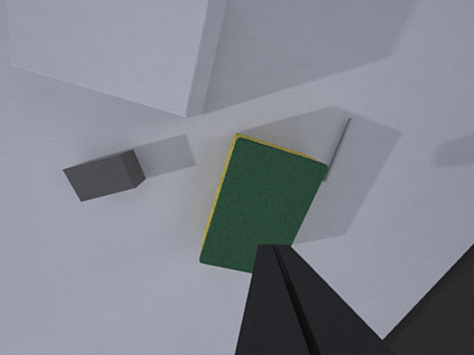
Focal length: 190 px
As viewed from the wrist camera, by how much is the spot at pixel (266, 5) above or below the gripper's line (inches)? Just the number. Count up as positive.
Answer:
+5.8
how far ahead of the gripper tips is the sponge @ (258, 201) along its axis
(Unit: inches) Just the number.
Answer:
1.5
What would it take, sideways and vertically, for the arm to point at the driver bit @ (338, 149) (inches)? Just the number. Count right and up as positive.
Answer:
[+2.7, +1.9]
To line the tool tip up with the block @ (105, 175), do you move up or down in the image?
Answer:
up
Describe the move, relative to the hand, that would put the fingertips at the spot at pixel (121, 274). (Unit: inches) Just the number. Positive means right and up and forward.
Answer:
[-5.3, -3.0, +2.8]
